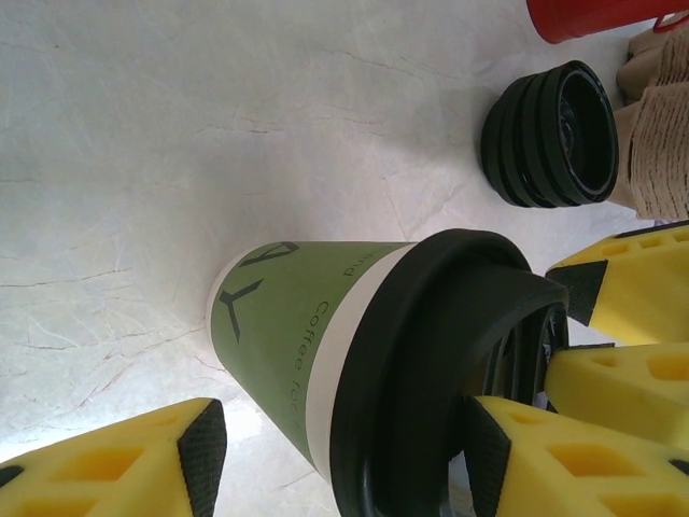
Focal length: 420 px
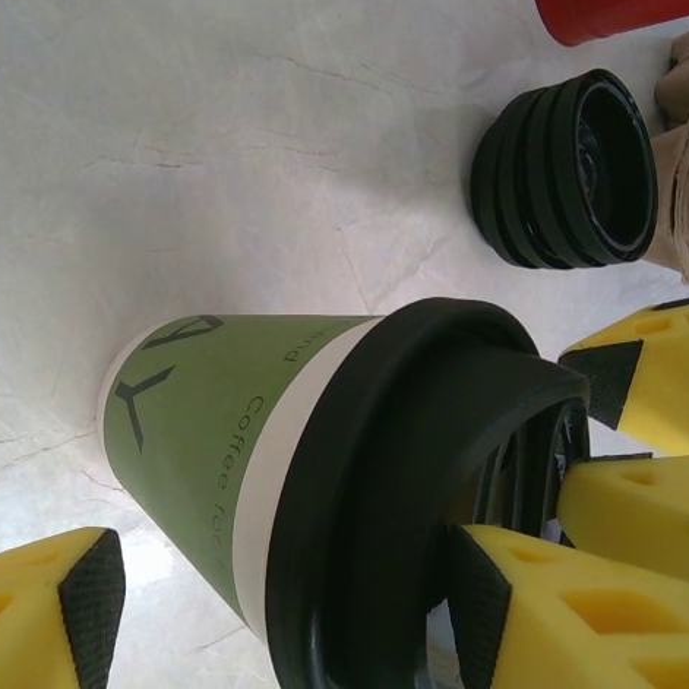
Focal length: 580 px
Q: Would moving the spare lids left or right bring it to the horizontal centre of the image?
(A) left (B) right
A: A
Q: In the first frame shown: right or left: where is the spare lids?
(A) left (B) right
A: B
